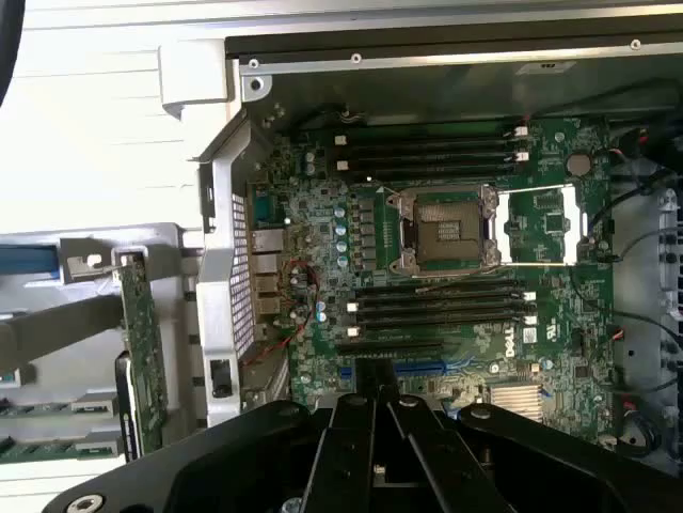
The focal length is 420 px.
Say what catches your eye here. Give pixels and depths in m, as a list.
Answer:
- motherboard (320, 322): 0.361 m

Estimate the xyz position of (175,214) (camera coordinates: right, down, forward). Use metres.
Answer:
(-0.148, -0.042, 0.376)

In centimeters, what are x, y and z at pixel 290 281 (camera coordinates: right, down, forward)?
(-4.2, 1.7, 35.1)

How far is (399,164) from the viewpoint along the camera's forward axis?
1.152 ft

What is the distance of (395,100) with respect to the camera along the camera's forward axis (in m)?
0.294

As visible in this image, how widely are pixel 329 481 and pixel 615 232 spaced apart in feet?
1.257

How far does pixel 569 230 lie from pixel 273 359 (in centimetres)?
24.0

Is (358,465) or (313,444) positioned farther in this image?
(313,444)

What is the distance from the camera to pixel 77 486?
75 mm

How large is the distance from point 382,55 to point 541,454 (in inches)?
7.25

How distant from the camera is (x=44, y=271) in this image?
324 millimetres

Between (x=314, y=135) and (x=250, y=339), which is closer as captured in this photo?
(x=250, y=339)

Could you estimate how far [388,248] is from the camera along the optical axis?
35.6 cm

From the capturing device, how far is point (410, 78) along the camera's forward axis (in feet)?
0.776

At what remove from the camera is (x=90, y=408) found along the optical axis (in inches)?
13.85

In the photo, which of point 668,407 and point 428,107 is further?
point 668,407

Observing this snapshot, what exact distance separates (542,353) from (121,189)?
0.399 metres

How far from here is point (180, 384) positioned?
0.380 m
